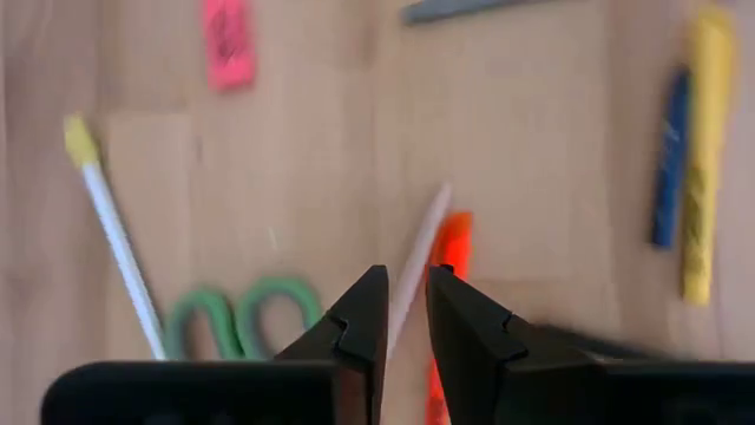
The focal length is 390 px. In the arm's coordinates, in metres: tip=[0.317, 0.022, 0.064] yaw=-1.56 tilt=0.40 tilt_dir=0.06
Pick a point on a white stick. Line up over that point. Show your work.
White stick: pixel (409, 278)
Where the gripper would land: (400, 261)
Gap right in the picture ~ 0.004 m
Gap up in the picture ~ -0.008 m
Picture right, in the arm's axes = (cos(yaw), sin(yaw)) = (cos(-1.56), sin(-1.56)) = (0.011, -1.000)
Picture up, in the arm's axes = (-sin(yaw), cos(yaw)) = (1.000, 0.011)
Move = gap right * picture right + gap up * picture up = 0.004 * (0.011, -1.000) + (-0.008) * (1.000, 0.011) = (-0.008, -0.004) m
Target = tip + move = (0.317, 0.022) + (-0.008, -0.004) = (0.309, 0.018) m
Distance to move = sqrt((-0.008)**2 + (-0.004)**2) = 0.009 m
Lined up before the move (within 0.02 m)? 0.009 < 0.02, so yes
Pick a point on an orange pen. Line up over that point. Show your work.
Orange pen: pixel (452, 248)
Where the gripper would land: (400, 261)
Gap right in the picture ~ 0.024 m
Gap up in the picture ~ 0.007 m
Picture right, in the arm's axes = (cos(yaw), sin(yaw)) = (cos(-1.56), sin(-1.56)) = (0.011, -1.000)
Picture up, in the arm's axes = (-sin(yaw), cos(yaw)) = (1.000, 0.011)
Move = gap right * picture right + gap up * picture up = 0.024 * (0.011, -1.000) + 0.007 * (1.000, 0.011) = (0.007, -0.024) m
Target = tip + move = (0.317, 0.022) + (0.007, -0.024) = (0.324, -0.002) m
Distance to move = sqrt(0.007**2 + (-0.024)**2) = 0.025 m
Lined up before the move (within 0.02 m)? 0.025 >= 0.02, so no
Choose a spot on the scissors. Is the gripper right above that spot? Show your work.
Scissors: pixel (242, 342)
Where the gripper would land: (400, 261)
Gap right in the picture ~ -0.074 m
Gap up in the picture ~ -0.038 m
Picture right, in the arm's axes = (cos(yaw), sin(yaw)) = (cos(-1.56), sin(-1.56)) = (0.011, -1.000)
Picture up, in the arm's axes = (-sin(yaw), cos(yaw)) = (1.000, 0.011)
Move = gap right * picture right + gap up * picture up = -0.074 * (0.011, -1.000) + (-0.038) * (1.000, 0.011) = (-0.039, 0.074) m
Target = tip + move = (0.317, 0.022) + (-0.039, 0.074) = (0.278, 0.096) m
Distance to move = sqrt((-0.039)**2 + 0.074**2) = 0.084 m
Lined up (within 0.02 m)? 0.084 >= 0.02, so no
